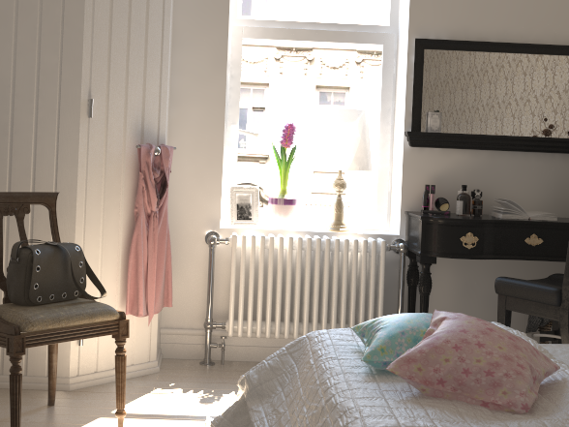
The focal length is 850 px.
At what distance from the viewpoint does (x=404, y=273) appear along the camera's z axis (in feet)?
14.7

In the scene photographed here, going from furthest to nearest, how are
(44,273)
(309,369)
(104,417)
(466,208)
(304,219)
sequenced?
(304,219), (466,208), (104,417), (44,273), (309,369)

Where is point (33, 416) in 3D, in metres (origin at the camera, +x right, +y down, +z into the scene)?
(-1.01, 0.81, 3.44)

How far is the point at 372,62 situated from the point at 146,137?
1423mm

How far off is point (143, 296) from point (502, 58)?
2247mm

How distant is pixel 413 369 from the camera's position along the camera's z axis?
7.21ft

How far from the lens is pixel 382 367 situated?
7.89 feet

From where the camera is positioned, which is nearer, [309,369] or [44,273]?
[309,369]

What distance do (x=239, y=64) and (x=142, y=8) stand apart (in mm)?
837

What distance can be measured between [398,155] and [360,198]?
1.08ft

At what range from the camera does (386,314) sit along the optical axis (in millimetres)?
4599

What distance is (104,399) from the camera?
12.2 ft

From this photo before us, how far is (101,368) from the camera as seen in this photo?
13.0 feet

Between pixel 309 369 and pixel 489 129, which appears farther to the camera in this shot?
pixel 489 129

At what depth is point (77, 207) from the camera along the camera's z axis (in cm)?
379

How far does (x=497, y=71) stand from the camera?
4548 millimetres

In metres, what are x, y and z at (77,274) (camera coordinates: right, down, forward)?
(-0.82, 0.24, 3.35)

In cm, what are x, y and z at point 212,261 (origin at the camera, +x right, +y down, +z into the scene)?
(-37, 25, 439)

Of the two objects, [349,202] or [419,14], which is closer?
[419,14]

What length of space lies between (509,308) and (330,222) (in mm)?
1229

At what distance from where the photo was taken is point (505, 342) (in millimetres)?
2230

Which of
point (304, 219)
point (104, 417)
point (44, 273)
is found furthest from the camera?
point (304, 219)

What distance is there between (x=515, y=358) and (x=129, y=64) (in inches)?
95.6
